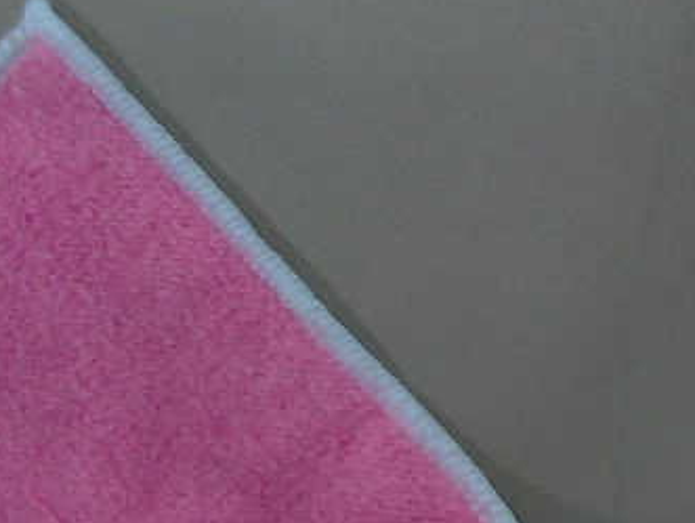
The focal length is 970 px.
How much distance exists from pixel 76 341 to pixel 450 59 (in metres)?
0.113

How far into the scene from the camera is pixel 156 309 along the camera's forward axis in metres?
0.235

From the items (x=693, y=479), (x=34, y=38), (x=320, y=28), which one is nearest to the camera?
(x=693, y=479)

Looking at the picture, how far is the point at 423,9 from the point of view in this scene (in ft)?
0.698

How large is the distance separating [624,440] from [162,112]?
13.1 centimetres

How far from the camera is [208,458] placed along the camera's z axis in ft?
0.756

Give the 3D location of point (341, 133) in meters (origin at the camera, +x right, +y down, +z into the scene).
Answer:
(-0.001, -0.029, 0.221)

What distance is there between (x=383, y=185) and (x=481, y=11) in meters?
0.044

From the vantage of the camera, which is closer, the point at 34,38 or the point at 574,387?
the point at 574,387

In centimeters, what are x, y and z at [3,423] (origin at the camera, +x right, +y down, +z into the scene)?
(-8.5, 4.0, 24.9)

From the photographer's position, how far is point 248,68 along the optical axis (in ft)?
0.745

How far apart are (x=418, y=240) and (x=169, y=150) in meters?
0.064

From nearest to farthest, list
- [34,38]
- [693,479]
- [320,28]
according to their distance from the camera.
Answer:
[693,479] → [320,28] → [34,38]

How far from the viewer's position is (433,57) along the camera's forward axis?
8.37 inches

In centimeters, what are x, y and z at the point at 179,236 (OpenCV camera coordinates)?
(-3.9, -0.6, 23.3)

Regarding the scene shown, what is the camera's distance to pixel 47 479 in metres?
0.245

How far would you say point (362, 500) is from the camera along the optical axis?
0.220 m

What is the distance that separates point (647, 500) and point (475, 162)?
0.269 feet

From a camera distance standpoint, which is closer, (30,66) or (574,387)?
(574,387)

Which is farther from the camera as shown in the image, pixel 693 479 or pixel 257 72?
pixel 257 72

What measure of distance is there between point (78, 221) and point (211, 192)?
0.036 metres

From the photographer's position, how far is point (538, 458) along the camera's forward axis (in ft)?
0.690

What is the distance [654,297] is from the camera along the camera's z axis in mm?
200
